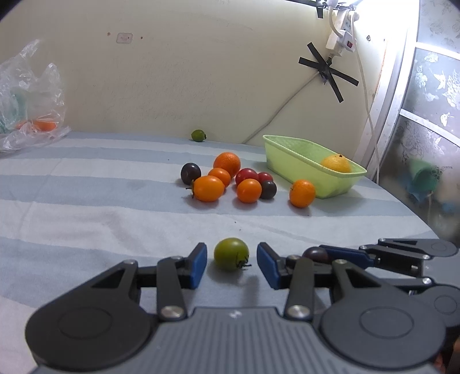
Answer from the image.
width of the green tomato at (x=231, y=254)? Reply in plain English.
From the image, the width of the green tomato at (x=231, y=254) is estimated at 0.026 metres.

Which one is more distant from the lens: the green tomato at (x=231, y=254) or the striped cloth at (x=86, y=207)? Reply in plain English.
Checking the green tomato at (x=231, y=254) against the striped cloth at (x=86, y=207), the farther from the camera turns out to be the striped cloth.

